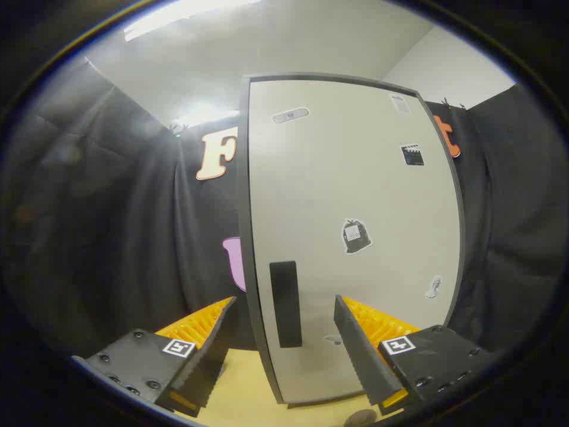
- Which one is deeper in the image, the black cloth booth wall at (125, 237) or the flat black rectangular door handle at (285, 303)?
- That's the black cloth booth wall.
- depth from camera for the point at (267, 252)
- Roughly 8.8 inches from the viewpoint.
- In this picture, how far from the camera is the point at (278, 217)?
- Roughly 9.0 inches.
